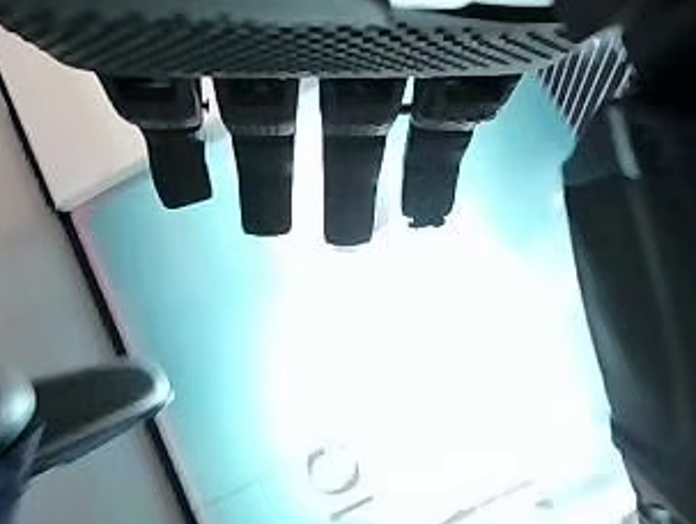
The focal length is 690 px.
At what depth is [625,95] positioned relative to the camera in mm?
57

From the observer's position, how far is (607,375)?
0.071m

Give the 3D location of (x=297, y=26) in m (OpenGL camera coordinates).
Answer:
(-0.005, 0.023, -0.071)

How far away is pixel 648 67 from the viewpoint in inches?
2.19

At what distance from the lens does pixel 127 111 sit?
12.7 centimetres

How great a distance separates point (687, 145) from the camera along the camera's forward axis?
5.2 centimetres

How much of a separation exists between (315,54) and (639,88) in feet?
0.120

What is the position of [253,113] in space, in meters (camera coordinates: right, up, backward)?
(-0.018, 0.027, -0.131)

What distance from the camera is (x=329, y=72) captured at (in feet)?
0.283

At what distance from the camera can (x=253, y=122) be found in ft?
0.441

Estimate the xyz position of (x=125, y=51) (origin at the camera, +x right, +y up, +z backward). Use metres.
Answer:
(-0.025, 0.023, -0.078)

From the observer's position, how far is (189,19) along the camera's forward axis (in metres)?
0.069

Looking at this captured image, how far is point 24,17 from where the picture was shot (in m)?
0.066
